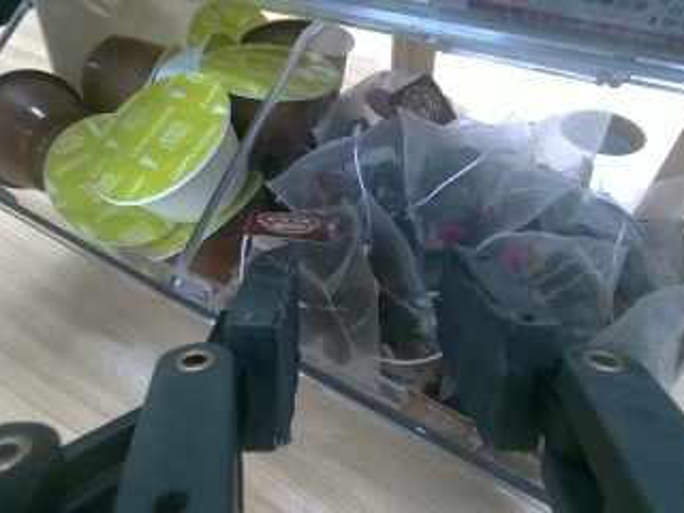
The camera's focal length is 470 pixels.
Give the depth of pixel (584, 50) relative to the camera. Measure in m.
approx. 0.093 meters
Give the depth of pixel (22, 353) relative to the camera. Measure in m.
approx. 0.204 meters
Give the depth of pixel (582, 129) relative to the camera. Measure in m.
approx. 0.158 meters
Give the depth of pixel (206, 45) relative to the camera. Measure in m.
approx. 0.181 meters
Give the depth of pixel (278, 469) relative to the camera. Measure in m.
approx. 0.169 meters
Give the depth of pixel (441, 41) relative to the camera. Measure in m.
approx. 0.109 meters
